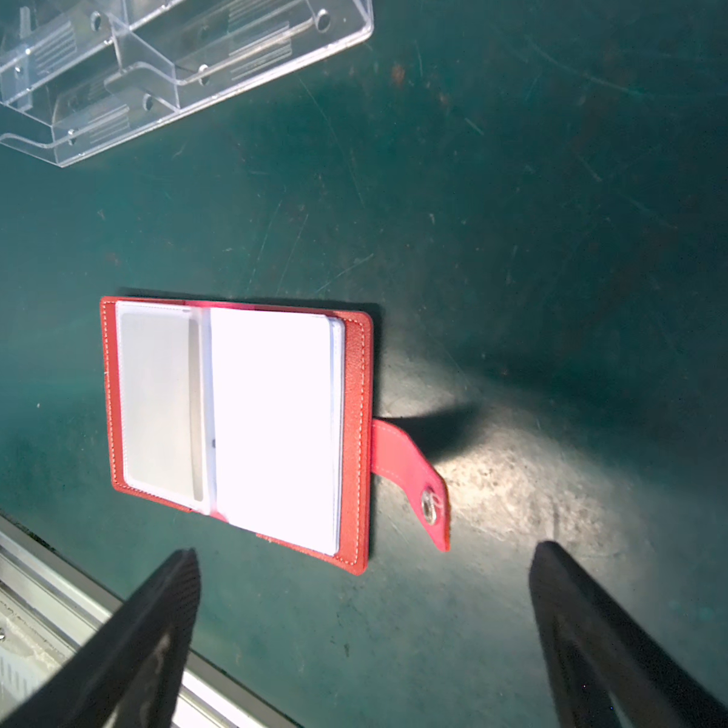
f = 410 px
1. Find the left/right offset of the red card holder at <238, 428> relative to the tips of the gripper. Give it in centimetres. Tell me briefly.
It's 5.2 centimetres to the left.
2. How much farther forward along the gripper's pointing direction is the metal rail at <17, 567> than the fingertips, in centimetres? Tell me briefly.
14.8 centimetres or so.
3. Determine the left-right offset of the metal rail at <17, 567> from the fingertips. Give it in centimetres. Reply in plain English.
Roughly 25.7 centimetres to the left for the metal rail at <17, 567>.
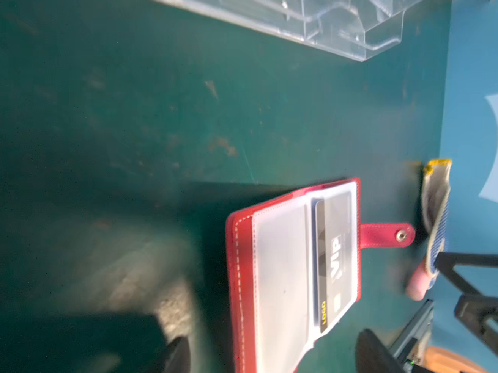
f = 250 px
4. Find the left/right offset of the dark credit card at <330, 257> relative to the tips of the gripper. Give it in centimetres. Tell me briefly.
It's 4.0 centimetres to the right.
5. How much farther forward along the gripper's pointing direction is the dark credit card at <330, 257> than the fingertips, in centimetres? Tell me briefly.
7.3 centimetres or so.
